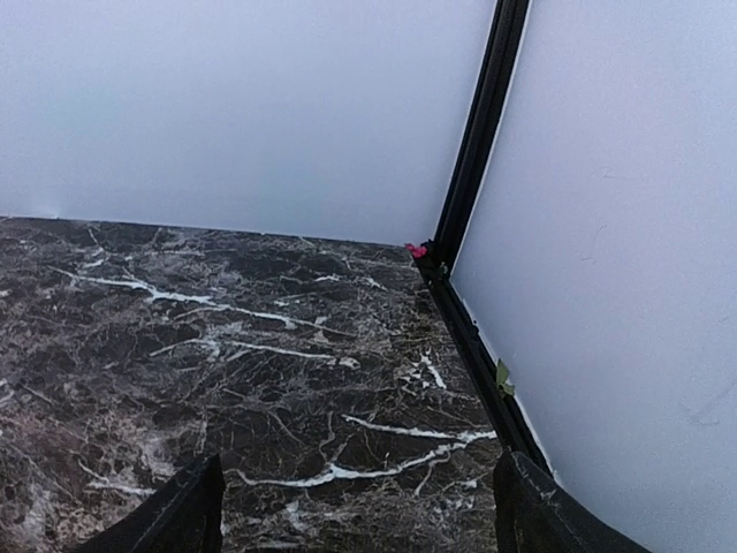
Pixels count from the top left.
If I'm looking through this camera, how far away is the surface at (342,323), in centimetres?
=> 35.7 centimetres.
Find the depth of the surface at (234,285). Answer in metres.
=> 0.376 metres.
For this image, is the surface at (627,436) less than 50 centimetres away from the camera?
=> Yes.
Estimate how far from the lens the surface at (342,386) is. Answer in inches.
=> 11.5 inches.
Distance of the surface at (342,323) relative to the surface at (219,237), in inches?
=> 7.7 inches.
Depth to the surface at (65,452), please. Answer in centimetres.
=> 18.5 centimetres.
